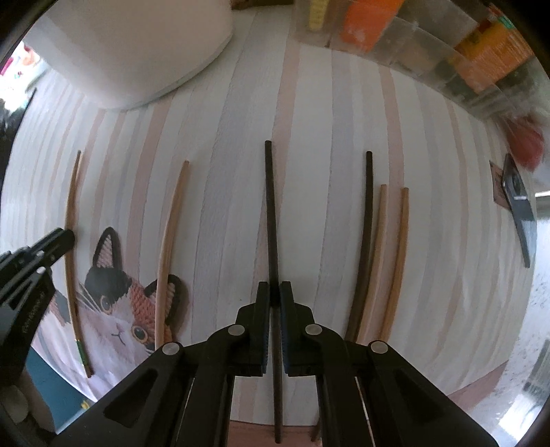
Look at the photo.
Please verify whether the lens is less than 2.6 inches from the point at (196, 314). nope
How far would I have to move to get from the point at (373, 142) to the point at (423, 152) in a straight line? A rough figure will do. 2 inches
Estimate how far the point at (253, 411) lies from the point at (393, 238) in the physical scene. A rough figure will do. 6 inches
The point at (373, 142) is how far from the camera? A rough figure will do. 5 inches
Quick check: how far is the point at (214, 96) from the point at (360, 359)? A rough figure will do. 6 inches
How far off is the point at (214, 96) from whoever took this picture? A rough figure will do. 5 inches
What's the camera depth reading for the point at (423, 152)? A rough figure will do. 5 inches
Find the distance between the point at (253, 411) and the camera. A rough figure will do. 5 inches
